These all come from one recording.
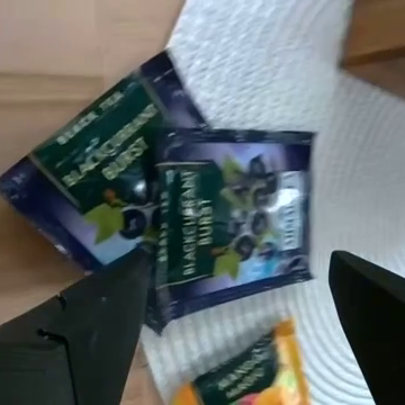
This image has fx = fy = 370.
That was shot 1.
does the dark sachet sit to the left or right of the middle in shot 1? left
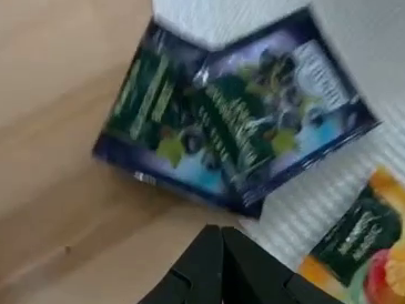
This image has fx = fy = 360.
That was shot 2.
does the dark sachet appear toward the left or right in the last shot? right
